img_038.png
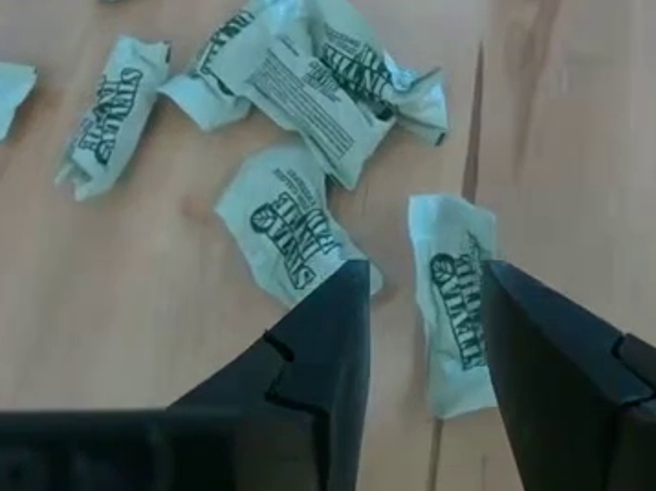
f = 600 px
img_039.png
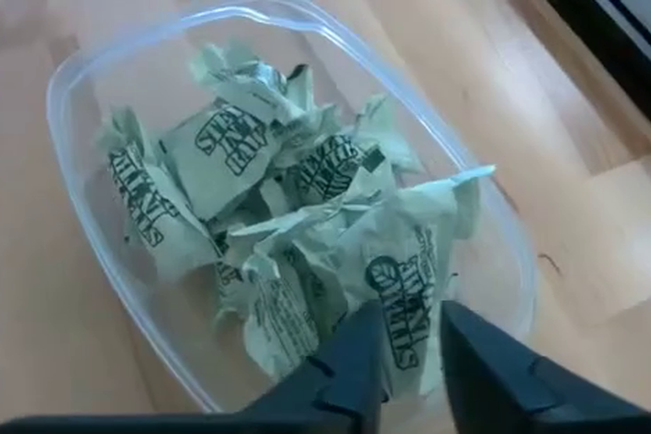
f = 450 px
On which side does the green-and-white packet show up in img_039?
Left.

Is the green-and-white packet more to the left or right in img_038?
Left.

